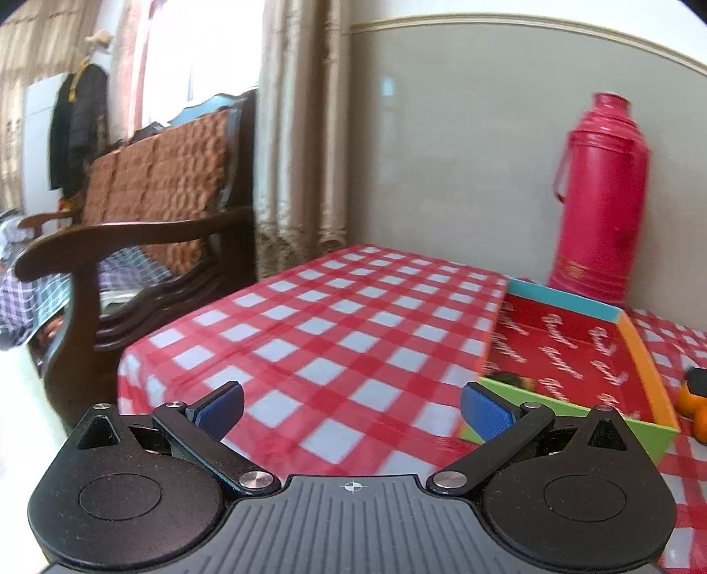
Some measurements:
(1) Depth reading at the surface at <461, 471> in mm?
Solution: Around 64 mm.
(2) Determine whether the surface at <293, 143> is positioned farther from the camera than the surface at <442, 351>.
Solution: Yes.
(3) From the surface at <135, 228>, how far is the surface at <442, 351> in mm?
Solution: Around 561 mm.
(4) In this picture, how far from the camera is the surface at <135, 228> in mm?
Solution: Around 506 mm.
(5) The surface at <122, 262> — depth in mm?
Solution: Around 858 mm.
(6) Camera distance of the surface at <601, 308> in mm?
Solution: Around 323 mm.
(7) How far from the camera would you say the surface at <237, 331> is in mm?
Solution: Around 341 mm.
